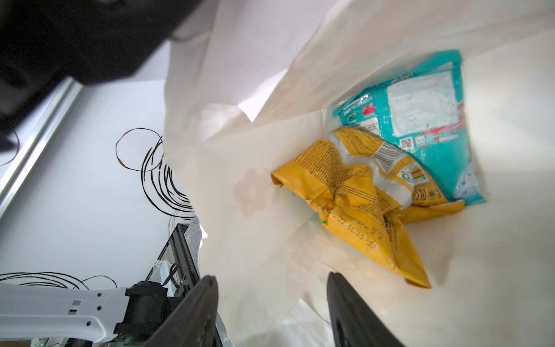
Which has the larger depth value, the point at [155, 220] or the point at [116, 123]? Answer in a sentence.
I'd go with the point at [155, 220].

What's the distance from my viewpoint to the point at [419, 144], in cm? Answer in a sentence.
The point at [419, 144] sits about 20 cm away.

What's the distance to the point at [357, 212] from the camera position, in cm? Answer in a sentence.
It's 17 cm away.

Which is closer to the camera if you compare the point at [411, 113] and the point at [338, 232]? Tell me briefly.
The point at [338, 232], I think.

What's the spatial distance between the point at [357, 212] and the point at [411, 113], in cm? Tell me briefly.
Straight line: 12 cm.

Measure the point at [419, 144] to the point at [116, 123], straight line. (Unit: cm) Answer in a sentence.
It's about 65 cm.

At what distance from the camera does the point at [60, 164] appear, in cm? Answer in a sentence.
It's 47 cm away.

